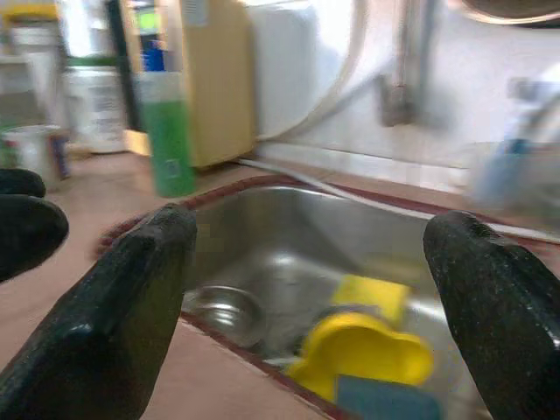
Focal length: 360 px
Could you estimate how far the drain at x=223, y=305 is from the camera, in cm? About 50.7 centimeters
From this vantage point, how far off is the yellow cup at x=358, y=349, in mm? About 349 millimeters
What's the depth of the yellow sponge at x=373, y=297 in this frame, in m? About 0.494 meters
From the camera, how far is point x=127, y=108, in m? About 0.664 meters
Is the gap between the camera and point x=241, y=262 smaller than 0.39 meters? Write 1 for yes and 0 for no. 0
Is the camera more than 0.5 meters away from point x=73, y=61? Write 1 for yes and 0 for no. 1
